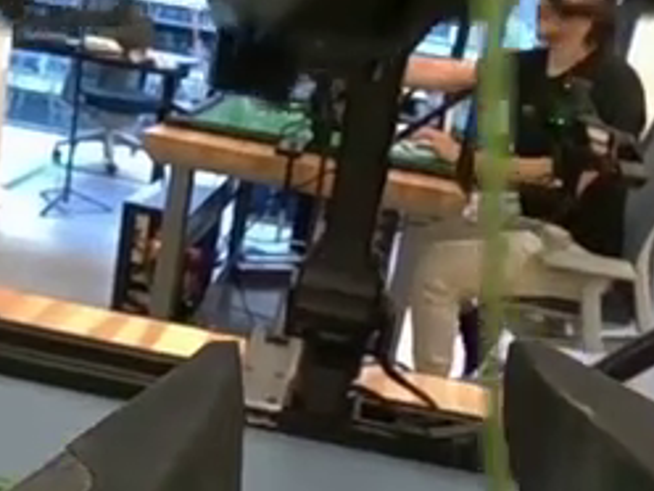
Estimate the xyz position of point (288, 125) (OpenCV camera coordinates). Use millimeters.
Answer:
(-105, -323, 2300)

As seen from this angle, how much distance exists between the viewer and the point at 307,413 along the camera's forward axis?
2.472 feet

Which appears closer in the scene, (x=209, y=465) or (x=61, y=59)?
(x=209, y=465)

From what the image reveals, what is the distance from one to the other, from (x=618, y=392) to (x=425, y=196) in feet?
6.68

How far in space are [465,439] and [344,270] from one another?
0.624ft

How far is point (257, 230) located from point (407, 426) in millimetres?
2777

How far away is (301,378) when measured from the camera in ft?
2.49

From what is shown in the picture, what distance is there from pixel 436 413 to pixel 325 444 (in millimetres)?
114

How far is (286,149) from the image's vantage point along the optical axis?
2.14m

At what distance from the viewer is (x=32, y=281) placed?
11.001 feet

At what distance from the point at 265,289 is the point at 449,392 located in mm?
2456

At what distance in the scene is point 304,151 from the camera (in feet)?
7.08

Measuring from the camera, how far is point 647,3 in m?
0.24

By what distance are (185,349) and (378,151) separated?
31.8 centimetres

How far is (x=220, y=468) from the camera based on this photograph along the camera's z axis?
89 millimetres

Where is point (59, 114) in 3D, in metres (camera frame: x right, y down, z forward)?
(-1.473, -0.717, 4.630)

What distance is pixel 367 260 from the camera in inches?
27.14

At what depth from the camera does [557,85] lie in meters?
2.31

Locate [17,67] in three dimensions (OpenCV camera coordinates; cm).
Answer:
(-168.3, -96.6, 455.4)
